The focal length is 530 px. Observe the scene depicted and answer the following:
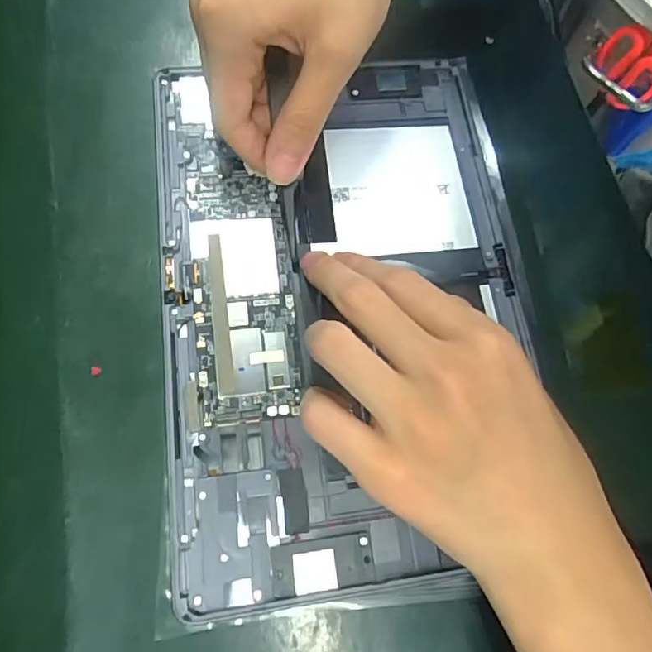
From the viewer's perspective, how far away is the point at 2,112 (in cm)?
31.7

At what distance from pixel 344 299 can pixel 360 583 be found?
0.11 m

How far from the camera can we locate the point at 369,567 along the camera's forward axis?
0.22 meters

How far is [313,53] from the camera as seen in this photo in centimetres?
20.8

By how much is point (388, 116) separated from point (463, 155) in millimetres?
46

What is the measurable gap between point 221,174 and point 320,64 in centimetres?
7.8

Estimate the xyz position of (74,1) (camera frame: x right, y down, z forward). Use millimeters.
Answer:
(-174, -224, 350)

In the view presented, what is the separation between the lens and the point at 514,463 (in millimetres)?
184

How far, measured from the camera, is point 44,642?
9.65 inches

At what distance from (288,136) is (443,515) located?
0.16 m

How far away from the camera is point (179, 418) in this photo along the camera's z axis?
0.733 feet

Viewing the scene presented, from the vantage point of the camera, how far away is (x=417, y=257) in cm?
25.9

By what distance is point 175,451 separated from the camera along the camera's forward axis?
0.718 ft

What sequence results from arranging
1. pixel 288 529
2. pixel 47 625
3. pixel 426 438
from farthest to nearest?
pixel 47 625 → pixel 288 529 → pixel 426 438

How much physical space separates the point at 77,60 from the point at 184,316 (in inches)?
8.90

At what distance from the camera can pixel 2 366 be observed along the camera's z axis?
277 millimetres

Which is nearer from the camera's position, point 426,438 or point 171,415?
point 426,438

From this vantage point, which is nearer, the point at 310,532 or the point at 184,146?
the point at 310,532

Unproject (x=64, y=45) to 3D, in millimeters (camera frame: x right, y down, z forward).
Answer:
(-175, -187, 342)

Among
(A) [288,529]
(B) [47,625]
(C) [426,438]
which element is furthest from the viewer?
(B) [47,625]

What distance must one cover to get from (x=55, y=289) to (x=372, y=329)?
192 millimetres

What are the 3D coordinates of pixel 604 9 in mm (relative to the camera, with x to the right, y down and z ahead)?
(430, -489, 790)

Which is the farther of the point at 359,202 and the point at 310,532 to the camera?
the point at 359,202
